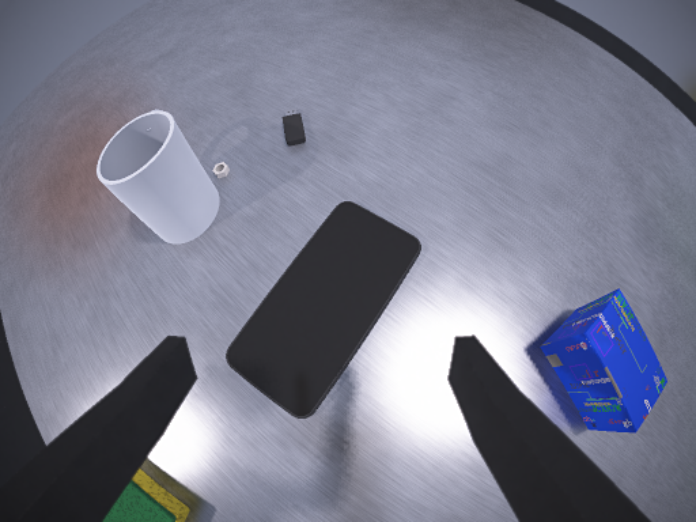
need distance the surface at x=120, y=250 to the mug at x=161, y=184
In cm, please. No need to be exact. Answer in JSON. Answer: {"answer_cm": 12}
Can you see whether the phone at x=322, y=309 or the nut at x=222, y=167 is farther from the camera? Answer in JSON. Answer: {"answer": "nut"}
Is the plug at x=294, y=128 less than 20 centimetres away from where the picture was taken? Answer in JSON. Answer: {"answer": false}
For this image, is the surface at x=275, y=381 less than 7.7 centimetres away from the camera? Answer in JSON. Answer: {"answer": false}
